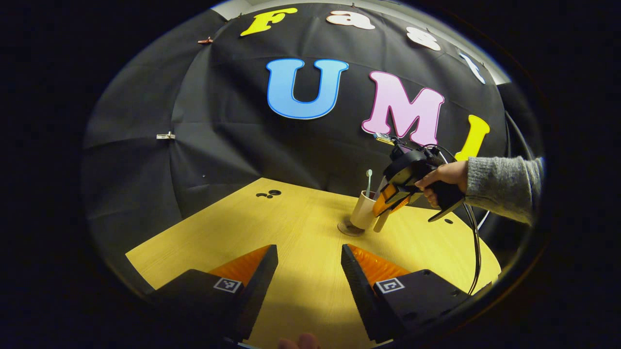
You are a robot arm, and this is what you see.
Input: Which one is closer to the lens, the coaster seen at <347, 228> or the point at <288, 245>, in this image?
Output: point at <288, 245>
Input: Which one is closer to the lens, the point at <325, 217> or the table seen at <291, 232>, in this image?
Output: table seen at <291, 232>
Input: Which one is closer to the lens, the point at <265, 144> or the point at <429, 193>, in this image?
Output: point at <429, 193>
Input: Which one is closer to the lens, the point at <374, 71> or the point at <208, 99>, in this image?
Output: point at <374, 71>
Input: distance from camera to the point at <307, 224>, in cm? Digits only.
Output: 44.6
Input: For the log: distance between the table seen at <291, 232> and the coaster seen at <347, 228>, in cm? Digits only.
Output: 17.5
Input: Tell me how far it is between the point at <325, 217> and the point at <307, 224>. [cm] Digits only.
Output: 8.3
